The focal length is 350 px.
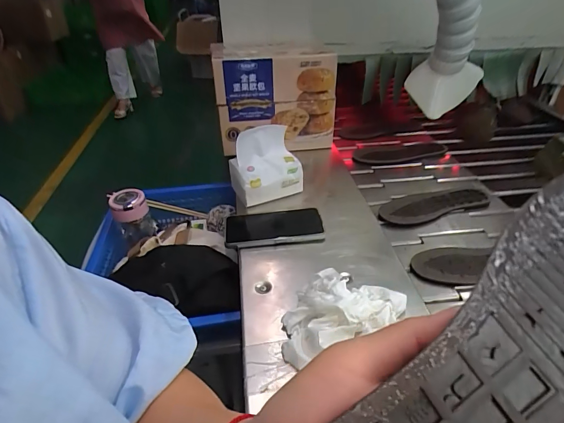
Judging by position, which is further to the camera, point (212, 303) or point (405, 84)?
point (405, 84)

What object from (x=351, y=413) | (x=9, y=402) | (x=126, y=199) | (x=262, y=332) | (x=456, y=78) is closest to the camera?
(x=351, y=413)

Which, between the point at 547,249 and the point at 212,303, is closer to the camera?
the point at 547,249

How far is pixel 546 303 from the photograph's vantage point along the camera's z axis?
0.139 m

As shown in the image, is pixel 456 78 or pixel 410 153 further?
pixel 410 153

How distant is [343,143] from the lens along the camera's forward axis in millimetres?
990

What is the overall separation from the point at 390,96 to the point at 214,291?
1.012 metres

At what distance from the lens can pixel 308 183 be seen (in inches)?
29.26

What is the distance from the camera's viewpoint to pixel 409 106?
1192 mm

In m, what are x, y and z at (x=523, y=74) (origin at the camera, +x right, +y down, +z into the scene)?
(0.736, -0.417, 1.057)

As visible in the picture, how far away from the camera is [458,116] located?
3.701 ft

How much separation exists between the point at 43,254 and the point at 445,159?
0.943 meters

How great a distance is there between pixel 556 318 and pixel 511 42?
1.171m

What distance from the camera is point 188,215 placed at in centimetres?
83.9

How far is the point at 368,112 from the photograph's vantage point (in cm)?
112.4

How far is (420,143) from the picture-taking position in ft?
3.278

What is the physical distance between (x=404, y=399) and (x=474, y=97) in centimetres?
114.7

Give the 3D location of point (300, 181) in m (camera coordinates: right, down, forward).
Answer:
(0.036, -0.059, 0.674)

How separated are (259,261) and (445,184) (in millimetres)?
508

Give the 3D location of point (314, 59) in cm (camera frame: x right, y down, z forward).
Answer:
(7.2, -33.1, 75.7)

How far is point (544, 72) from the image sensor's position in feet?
3.461

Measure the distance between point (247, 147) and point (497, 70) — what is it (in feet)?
2.732

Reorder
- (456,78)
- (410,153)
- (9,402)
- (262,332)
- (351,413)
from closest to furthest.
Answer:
(351,413), (9,402), (262,332), (456,78), (410,153)
